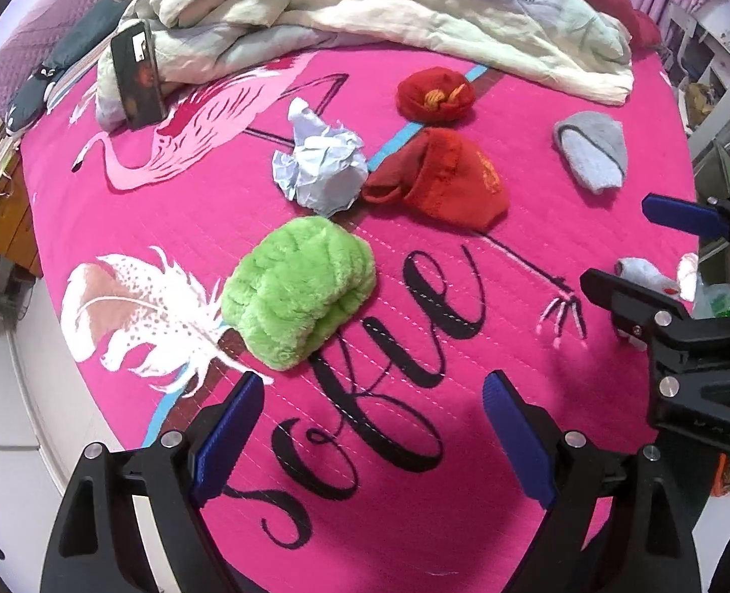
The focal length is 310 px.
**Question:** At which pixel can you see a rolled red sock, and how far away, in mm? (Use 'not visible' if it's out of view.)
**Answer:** (435, 95), 204 mm

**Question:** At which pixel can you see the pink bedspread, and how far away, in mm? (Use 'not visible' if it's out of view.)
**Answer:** (419, 515), 156 mm

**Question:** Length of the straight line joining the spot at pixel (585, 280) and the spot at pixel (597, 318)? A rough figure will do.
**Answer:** About 101 mm, straight-line.

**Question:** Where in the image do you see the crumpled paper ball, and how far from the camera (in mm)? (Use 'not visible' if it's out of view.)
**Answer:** (324, 166), 171 mm

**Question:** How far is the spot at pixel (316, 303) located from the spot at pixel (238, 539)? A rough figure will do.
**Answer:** It comes to 192 mm.

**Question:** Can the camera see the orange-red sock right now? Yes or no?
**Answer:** Yes

